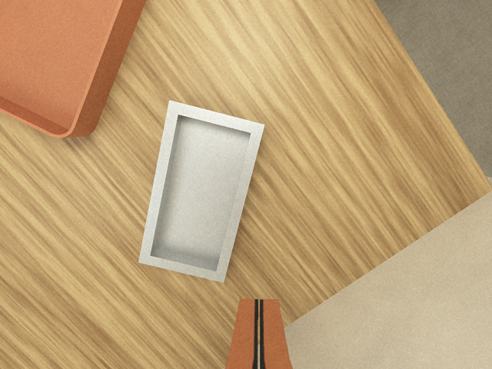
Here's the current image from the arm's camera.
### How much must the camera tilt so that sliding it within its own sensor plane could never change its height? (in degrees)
around 12°

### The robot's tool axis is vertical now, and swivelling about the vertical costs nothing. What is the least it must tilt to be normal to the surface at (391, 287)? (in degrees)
around 90°

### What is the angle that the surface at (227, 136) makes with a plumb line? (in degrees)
around 90°

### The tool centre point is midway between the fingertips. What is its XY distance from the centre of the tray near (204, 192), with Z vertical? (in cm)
around 4.7 centimeters

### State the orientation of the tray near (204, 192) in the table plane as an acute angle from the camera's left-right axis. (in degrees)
around 76°

